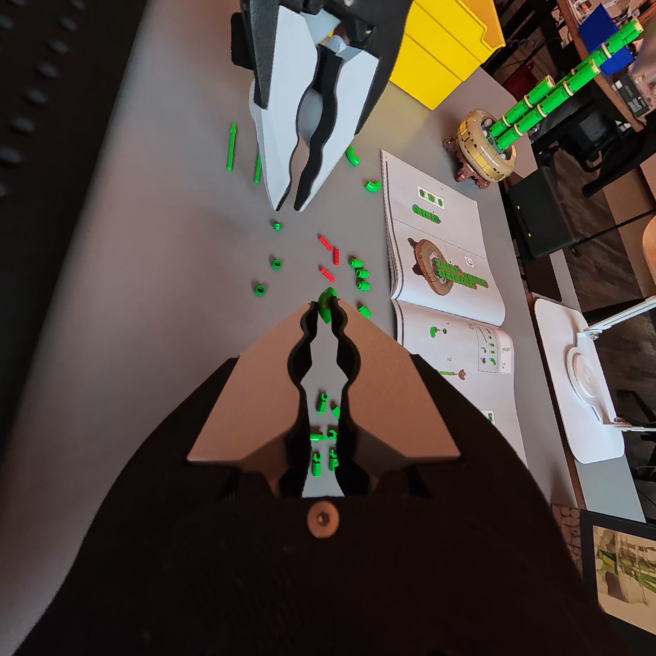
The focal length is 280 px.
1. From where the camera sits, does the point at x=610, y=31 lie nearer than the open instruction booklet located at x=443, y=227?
No.
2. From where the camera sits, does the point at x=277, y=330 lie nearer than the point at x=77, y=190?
Yes.
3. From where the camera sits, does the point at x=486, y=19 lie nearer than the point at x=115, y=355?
No.
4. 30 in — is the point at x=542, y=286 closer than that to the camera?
Yes.
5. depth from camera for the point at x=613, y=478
14.9 in.
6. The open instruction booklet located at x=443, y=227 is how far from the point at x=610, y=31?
82.8 in.
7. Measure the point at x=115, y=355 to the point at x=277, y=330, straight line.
4.3 in.
